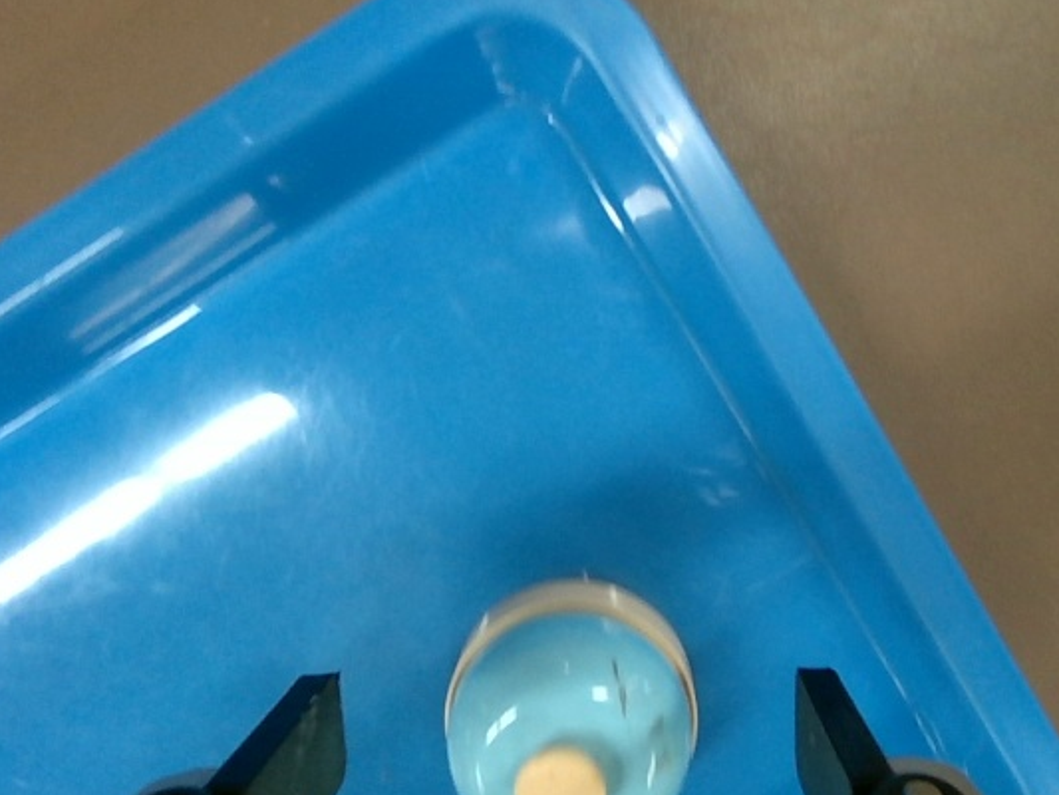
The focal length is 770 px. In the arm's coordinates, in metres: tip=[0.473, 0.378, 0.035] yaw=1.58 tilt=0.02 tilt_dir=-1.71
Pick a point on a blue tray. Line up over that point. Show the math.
Blue tray: pixel (432, 330)
Where the gripper would land: (574, 658)
Gap right in the image: about -0.035 m
Gap up in the image: about 0.074 m
Image right, in the arm's axes = (cos(yaw), sin(yaw)) = (cos(1.58), sin(1.58)) = (-0.009, 1.000)
Image up, in the arm's axes = (-sin(yaw), cos(yaw)) = (-1.000, -0.009)
Move = gap right * image right + gap up * image up = -0.035 * (-0.009, 1.000) + 0.074 * (-1.000, -0.009) = (-0.074, -0.036) m
Goal = tip + move = (0.473, 0.378) + (-0.074, -0.036) = (0.399, 0.342) m
Length of the move = sqrt((-0.074)^2 + (-0.036)^2) = 0.082 m
Lined up to begin with (within 0.02 m)? 0.082 >= 0.02, so no
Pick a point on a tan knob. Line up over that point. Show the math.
Tan knob: pixel (561, 788)
Where the gripper would land: (574, 658)
Gap right in the image: about -0.002 m
Gap up in the image: about -0.027 m
Image right, in the arm's axes = (cos(yaw), sin(yaw)) = (cos(1.58), sin(1.58)) = (-0.009, 1.000)
Image up, in the arm's axes = (-sin(yaw), cos(yaw)) = (-1.000, -0.009)
Move = gap right * image right + gap up * image up = -0.002 * (-0.009, 1.000) + (-0.027) * (-1.000, -0.009) = (0.027, -0.002) m
Goal = tip + move = (0.473, 0.378) + (0.027, -0.002) = (0.500, 0.376) m
Length of the move = sqrt(0.027^2 + (-0.002)^2) = 0.027 m
Lined up to begin with (within 0.02 m)? 0.027 >= 0.02, so no
